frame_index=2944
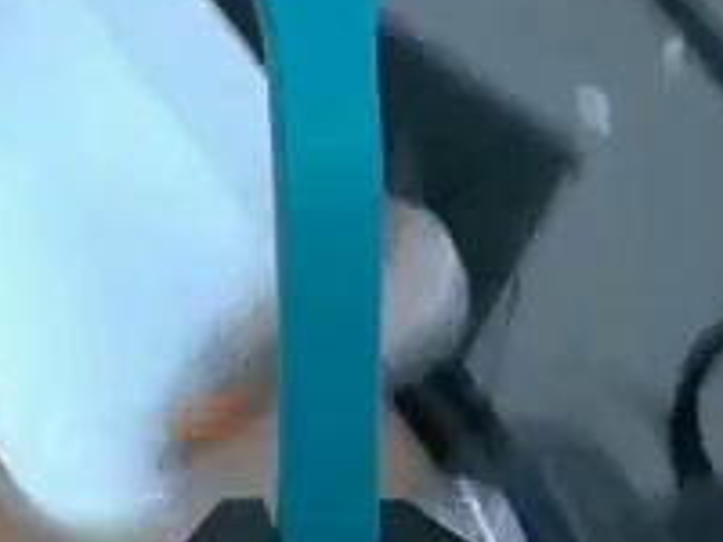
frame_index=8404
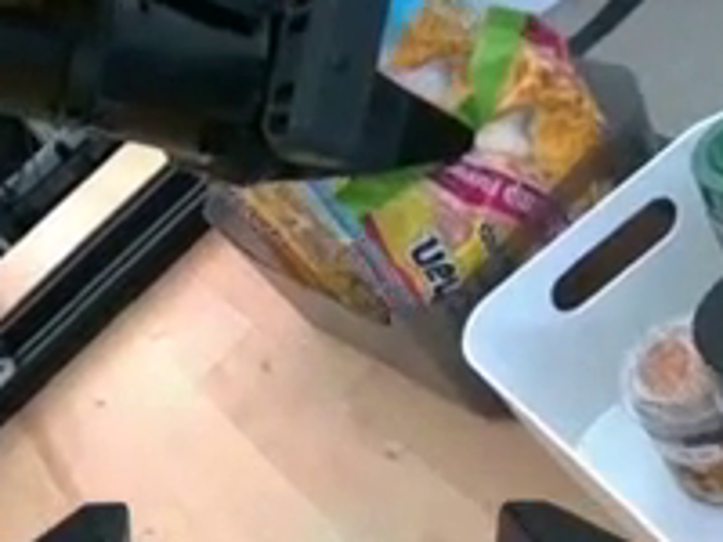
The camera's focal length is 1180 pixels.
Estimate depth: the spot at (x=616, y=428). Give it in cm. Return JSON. {"result_cm": 47.2}
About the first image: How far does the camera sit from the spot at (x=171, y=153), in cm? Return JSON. {"result_cm": 40.2}
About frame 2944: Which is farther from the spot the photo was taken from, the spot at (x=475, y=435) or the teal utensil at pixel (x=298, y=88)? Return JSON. {"result": "spot at (x=475, y=435)"}
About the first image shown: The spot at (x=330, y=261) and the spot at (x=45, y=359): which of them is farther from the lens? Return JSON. {"result": "spot at (x=45, y=359)"}
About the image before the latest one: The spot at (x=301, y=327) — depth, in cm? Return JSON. {"result_cm": 9.5}
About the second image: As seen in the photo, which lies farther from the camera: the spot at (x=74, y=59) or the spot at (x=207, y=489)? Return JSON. {"result": "spot at (x=207, y=489)"}
